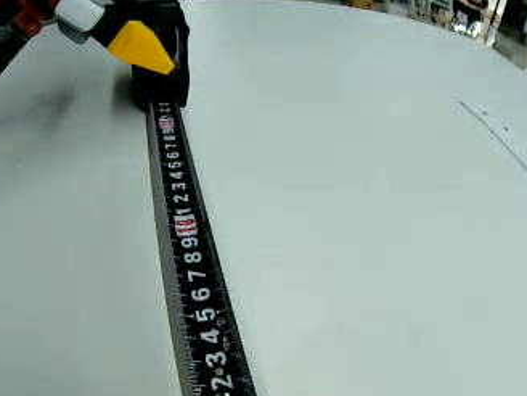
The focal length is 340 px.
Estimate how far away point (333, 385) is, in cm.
13.5
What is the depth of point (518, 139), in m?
0.30
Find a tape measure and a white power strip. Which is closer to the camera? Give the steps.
Tape measure: pixel (208, 343), depth ≈ 12.5 cm
White power strip: pixel (522, 153), depth ≈ 28.4 cm
Comparison: 12.5 < 28.4
Closer to the camera: tape measure
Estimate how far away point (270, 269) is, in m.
0.17
